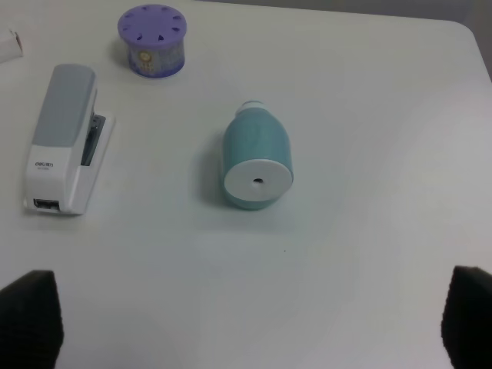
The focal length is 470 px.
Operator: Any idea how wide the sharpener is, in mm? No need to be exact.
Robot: ~59 mm
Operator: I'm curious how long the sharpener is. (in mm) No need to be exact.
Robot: ~102 mm
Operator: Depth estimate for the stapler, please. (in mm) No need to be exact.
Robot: ~410 mm
